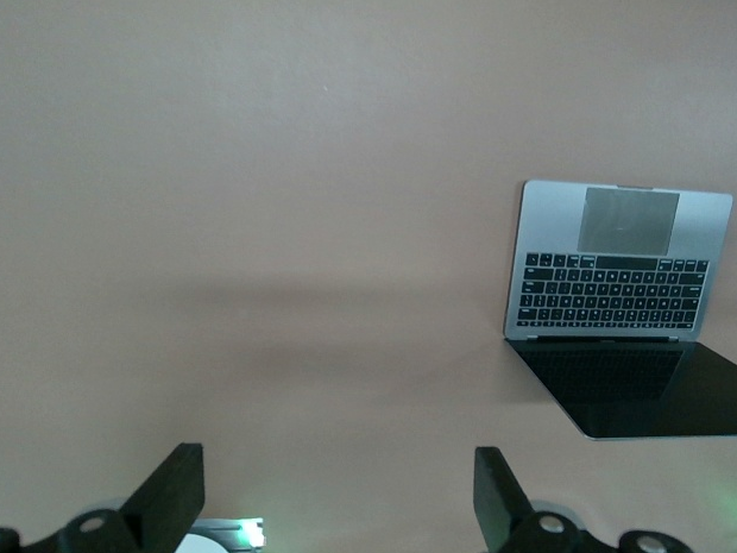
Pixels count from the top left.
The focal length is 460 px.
Query: Guess how far the surface at (182, 87) is from the lens.
Result: 496 millimeters.
Query: camera to the surface at (60, 310) distance pls
Result: 532 millimeters.
Query: What distance separates the surface at (668, 357) from the surface at (707, 339)?
Result: 113 millimeters.
